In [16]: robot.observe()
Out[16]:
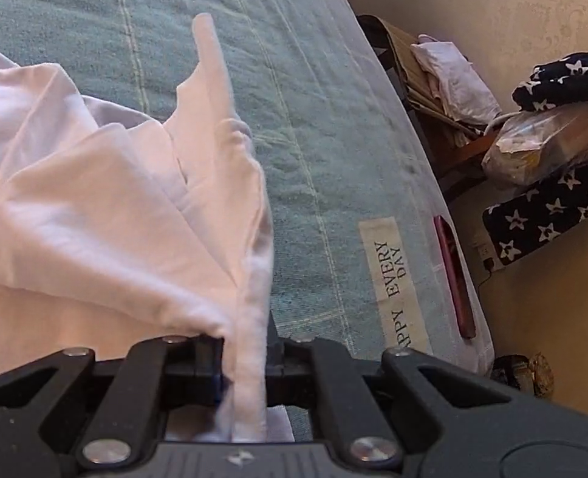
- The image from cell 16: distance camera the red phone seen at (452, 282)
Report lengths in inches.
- 21.5 in
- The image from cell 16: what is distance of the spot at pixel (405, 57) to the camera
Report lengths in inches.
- 42.7 in
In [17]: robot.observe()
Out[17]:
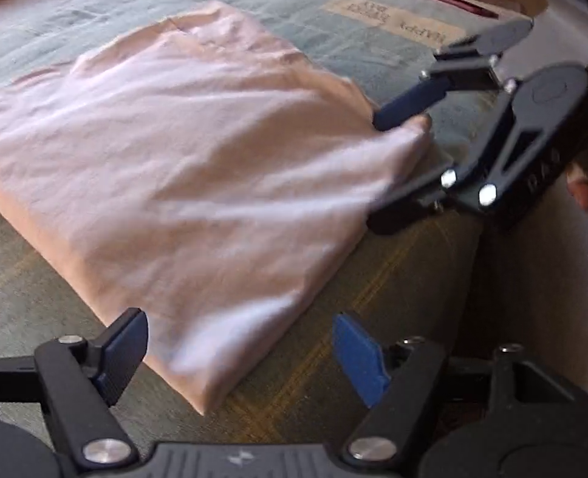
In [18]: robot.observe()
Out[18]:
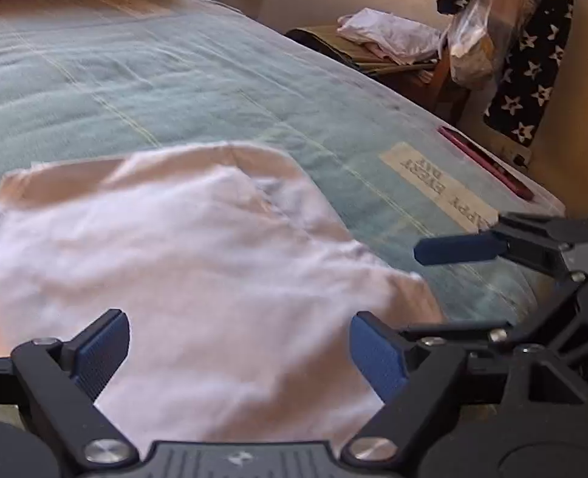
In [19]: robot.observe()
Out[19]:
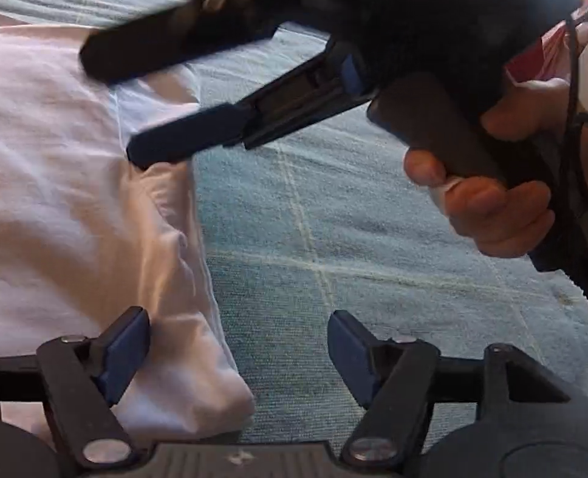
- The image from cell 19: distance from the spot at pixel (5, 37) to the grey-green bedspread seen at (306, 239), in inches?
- 9.5 in
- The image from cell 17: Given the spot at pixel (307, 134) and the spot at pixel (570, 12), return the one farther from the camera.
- the spot at pixel (307, 134)
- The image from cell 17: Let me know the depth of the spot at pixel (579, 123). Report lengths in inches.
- 6.2 in
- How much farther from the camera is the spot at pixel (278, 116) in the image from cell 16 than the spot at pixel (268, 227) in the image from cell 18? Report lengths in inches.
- 4.3 in
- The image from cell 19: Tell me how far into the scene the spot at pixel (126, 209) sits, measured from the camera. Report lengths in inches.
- 7.2 in
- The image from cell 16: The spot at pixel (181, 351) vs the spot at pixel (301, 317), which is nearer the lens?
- the spot at pixel (181, 351)
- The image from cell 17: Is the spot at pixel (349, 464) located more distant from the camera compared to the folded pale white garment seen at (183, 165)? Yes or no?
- no
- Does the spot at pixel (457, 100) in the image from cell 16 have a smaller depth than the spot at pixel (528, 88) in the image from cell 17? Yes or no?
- no
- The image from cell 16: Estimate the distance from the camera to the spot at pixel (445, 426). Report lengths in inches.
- 2.6 in
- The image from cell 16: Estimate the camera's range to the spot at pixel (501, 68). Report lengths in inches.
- 54.1 in
